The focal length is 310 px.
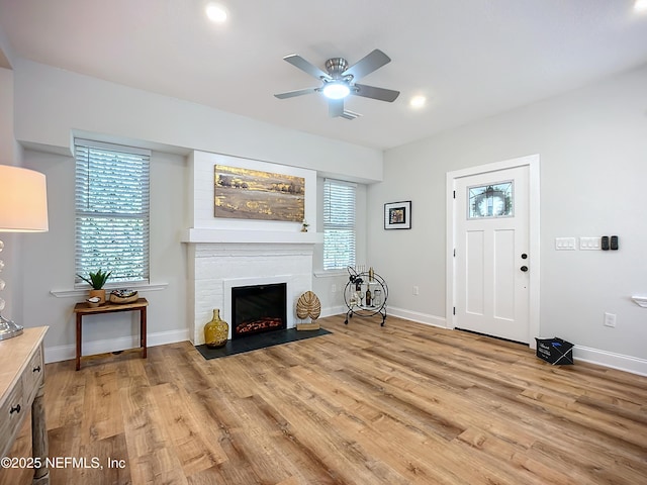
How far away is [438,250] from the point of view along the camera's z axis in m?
4.56

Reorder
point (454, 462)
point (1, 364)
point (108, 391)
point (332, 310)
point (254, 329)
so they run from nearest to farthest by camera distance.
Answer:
point (1, 364)
point (454, 462)
point (108, 391)
point (254, 329)
point (332, 310)

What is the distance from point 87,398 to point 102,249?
1.62 metres

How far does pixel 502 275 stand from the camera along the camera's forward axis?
12.8 ft

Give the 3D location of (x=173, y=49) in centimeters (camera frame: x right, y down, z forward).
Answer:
(-122, -157, 255)

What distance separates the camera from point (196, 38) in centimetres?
242

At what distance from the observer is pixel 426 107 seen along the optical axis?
3.66m

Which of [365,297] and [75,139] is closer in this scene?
[75,139]

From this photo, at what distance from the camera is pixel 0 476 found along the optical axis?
5.28 feet

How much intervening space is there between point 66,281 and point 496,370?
4.38 metres

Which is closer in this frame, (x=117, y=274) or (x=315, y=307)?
(x=117, y=274)

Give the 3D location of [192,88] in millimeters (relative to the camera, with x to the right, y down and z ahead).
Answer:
(-1337, -1575, 3209)

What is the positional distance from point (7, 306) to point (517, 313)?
16.6ft

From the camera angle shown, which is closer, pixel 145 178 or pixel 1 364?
pixel 1 364

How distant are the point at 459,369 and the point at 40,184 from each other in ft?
11.3

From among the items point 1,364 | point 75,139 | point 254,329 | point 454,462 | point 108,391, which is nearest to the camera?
point 1,364

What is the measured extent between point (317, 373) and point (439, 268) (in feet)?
8.24

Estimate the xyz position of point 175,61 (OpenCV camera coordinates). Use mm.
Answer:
(-1286, -1575, 2727)

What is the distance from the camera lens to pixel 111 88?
3123 mm

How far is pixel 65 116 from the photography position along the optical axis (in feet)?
9.58

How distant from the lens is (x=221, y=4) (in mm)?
2084

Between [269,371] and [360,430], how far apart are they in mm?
1204

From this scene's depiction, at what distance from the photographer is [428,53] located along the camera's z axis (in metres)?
2.60
